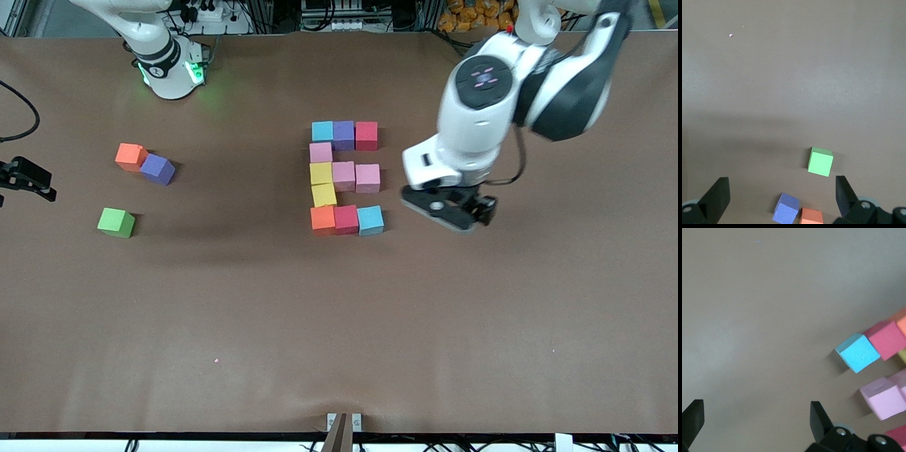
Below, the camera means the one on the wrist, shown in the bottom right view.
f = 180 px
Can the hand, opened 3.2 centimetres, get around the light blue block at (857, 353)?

No

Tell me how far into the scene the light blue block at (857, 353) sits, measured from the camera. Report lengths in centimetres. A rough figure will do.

38

